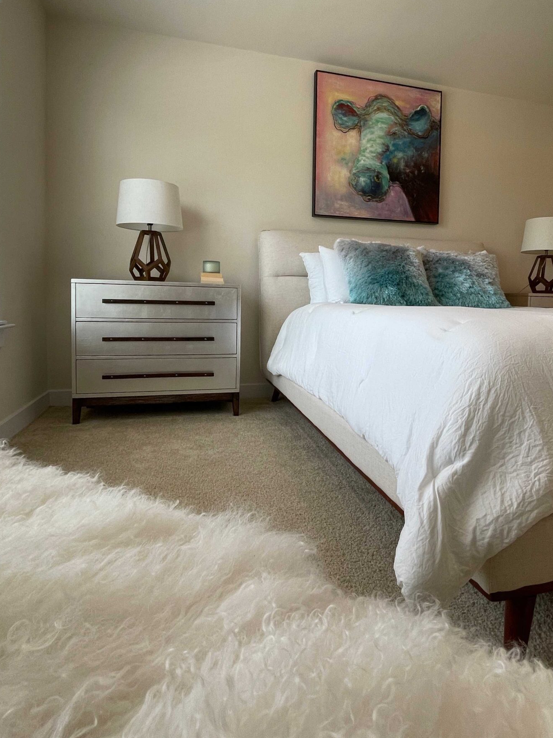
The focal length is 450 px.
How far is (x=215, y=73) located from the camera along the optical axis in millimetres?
2964

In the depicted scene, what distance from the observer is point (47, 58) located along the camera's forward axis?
9.05 ft

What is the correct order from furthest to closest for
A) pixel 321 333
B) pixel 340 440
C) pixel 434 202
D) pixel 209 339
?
pixel 434 202 → pixel 209 339 → pixel 321 333 → pixel 340 440

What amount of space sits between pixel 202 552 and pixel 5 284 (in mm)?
2276

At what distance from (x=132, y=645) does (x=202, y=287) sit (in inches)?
96.2

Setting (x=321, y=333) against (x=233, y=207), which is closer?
(x=321, y=333)

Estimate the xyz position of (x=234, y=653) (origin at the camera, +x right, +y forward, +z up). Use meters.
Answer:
(-0.03, 0.34, -0.19)

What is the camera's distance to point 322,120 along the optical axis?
3108 millimetres

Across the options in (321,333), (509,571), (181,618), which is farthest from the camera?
(321,333)

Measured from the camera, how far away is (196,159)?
9.91 ft

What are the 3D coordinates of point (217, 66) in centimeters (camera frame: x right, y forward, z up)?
(-40, 296, 210)

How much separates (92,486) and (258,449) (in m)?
1.66

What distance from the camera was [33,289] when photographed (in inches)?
108

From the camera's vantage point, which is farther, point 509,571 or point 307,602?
point 509,571

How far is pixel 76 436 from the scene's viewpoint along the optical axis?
7.92 feet

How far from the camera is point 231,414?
9.38 ft

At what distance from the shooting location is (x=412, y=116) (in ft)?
10.6

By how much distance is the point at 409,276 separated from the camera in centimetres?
242

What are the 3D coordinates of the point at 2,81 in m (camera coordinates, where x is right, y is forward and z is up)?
(-1.27, 2.07, 1.34)

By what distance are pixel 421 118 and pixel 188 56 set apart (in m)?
1.76

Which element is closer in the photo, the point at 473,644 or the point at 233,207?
the point at 473,644

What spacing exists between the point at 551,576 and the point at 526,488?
22 centimetres

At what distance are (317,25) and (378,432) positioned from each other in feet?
8.97
